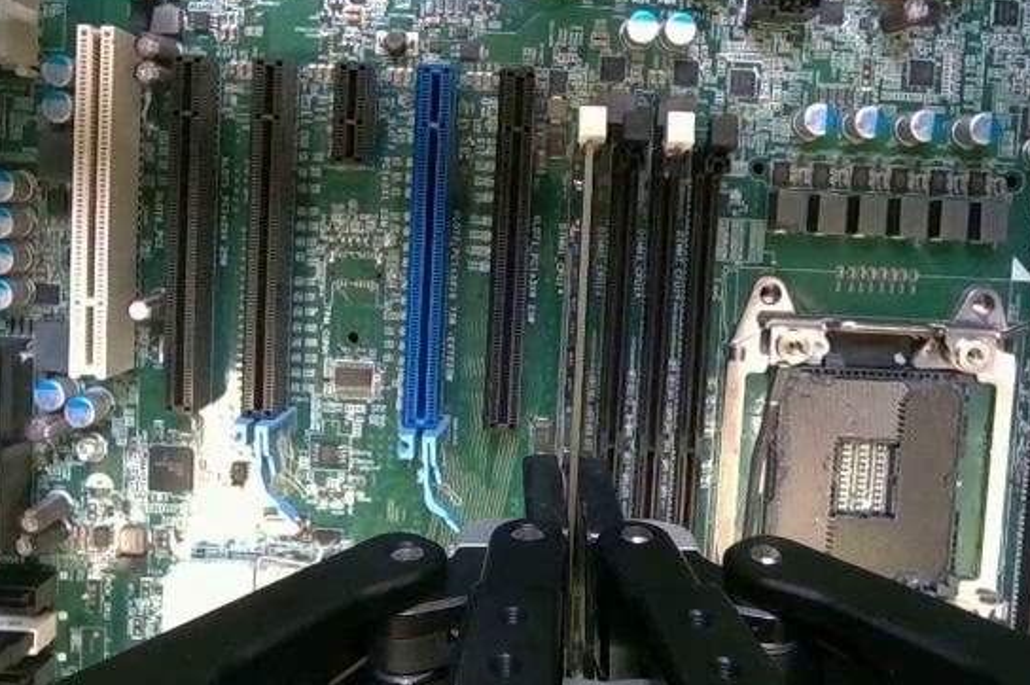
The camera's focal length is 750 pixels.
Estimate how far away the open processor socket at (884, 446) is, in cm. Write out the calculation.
True span ~ 7.7 cm
Opposite edges: (720, 439), (1009, 453)
Apparent span = sqrt((1009 - 720)**2 + (453 - 439)**2) = 289 px
Distance from the camera = focal length * true span / apparent span = 750 * 7.7 / 289 = 20.0 cm
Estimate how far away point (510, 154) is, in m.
0.18
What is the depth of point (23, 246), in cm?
19.0
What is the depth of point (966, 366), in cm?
18.6
